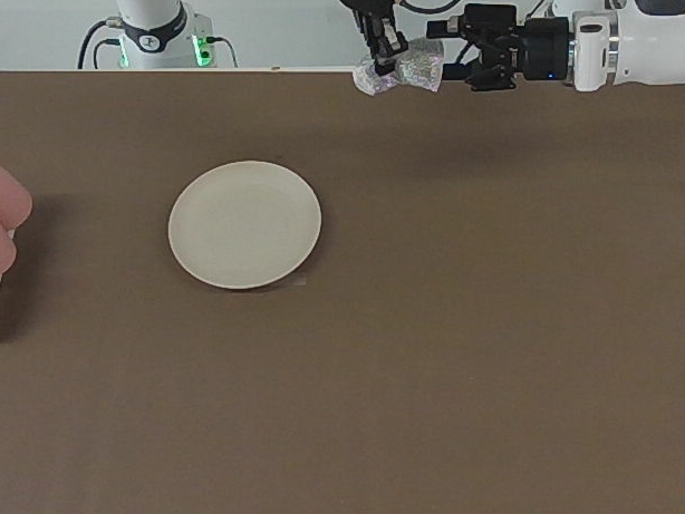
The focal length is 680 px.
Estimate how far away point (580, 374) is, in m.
0.922
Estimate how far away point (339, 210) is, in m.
1.070
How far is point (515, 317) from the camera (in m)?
0.968
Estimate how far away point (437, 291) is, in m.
0.991
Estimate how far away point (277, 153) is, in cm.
113.6
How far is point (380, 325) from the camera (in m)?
0.961
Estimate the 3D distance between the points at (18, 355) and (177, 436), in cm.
25.4
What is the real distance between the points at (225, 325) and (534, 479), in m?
0.452
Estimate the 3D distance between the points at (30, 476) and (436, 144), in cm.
75.2
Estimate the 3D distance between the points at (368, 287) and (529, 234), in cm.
26.2
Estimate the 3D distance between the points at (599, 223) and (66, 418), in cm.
80.4
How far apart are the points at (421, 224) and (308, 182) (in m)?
0.192
